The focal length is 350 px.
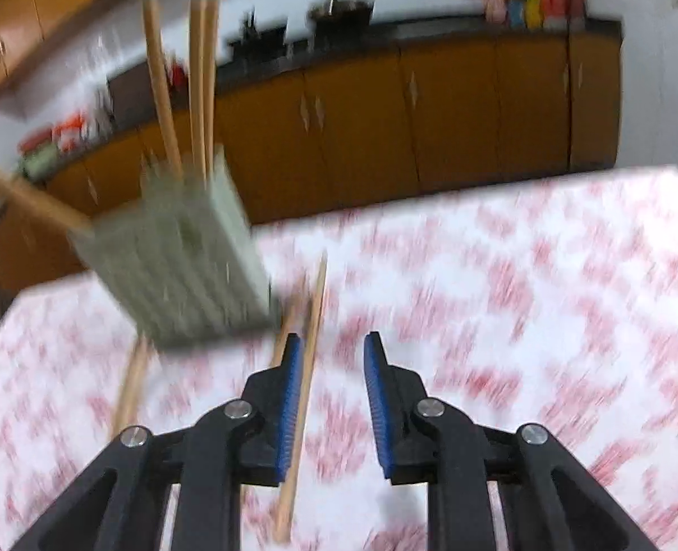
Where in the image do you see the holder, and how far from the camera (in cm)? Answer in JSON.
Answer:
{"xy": [180, 258], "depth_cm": 22.3}

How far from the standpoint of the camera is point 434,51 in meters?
1.085

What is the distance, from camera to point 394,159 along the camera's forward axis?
1390 mm

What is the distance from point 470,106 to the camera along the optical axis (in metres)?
1.229

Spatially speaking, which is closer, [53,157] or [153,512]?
[153,512]

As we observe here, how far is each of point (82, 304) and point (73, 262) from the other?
1647 millimetres

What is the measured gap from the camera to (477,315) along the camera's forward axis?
257 millimetres

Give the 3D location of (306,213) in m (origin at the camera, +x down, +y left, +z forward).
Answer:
(-0.282, 0.149, 1.551)

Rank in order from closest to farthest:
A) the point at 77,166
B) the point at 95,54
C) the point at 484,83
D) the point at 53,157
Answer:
the point at 484,83
the point at 77,166
the point at 95,54
the point at 53,157

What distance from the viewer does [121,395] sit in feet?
0.855

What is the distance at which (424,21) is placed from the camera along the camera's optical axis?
1.411 m

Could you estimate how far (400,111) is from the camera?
125.3 centimetres

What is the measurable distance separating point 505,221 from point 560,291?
0.371ft

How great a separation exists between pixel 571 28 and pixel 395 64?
2.938 ft

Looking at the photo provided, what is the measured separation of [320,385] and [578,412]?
183 millimetres

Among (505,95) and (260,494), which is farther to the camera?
(505,95)

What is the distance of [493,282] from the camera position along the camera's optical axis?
277 mm

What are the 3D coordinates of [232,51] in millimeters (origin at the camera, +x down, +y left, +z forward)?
(-997, 475, 1256)
